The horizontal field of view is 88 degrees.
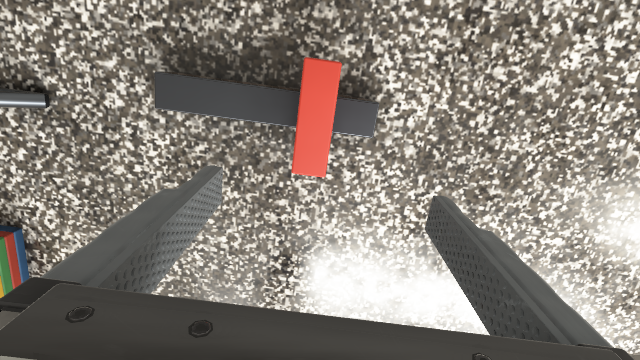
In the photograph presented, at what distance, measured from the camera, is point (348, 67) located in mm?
349

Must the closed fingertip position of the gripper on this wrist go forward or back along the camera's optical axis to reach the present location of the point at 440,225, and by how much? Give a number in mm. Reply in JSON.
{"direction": "back", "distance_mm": 20}

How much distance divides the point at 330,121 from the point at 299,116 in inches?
1.01

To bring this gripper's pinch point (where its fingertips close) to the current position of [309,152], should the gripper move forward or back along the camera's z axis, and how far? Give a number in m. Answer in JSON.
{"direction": "forward", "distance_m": 0.075}

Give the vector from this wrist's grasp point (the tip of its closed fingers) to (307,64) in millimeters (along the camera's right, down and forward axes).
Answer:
(-14, -102, 53)

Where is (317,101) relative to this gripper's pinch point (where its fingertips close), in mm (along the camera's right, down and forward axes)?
(-6, -75, 62)

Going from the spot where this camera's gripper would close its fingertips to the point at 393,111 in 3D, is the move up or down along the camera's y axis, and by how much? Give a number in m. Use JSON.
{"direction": "up", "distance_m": 0.086}

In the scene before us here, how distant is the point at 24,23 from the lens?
1.115 ft

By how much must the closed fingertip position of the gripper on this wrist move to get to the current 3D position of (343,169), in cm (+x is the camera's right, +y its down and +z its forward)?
(2.3, -2.4, 17.4)

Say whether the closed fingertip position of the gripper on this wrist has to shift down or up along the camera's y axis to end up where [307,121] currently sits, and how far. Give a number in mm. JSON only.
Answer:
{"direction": "up", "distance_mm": 60}

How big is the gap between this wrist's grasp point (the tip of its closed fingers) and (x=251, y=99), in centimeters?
16.5

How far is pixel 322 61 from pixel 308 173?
0.09m

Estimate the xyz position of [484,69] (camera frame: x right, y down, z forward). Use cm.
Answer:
(17.1, -11.5, 34.7)

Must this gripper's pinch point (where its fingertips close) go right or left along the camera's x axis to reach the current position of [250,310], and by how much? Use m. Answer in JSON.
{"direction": "left", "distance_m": 0.019}

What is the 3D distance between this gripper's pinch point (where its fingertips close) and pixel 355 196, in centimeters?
18.8

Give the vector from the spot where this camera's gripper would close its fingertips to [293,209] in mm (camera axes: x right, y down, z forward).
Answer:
(-36, 23, 190)

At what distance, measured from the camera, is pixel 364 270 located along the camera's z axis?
422 millimetres

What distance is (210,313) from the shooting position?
0.235 ft

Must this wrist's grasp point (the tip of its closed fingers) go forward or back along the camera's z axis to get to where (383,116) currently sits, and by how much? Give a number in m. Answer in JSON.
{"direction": "forward", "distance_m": 0.155}

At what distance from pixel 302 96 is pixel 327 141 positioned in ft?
0.14
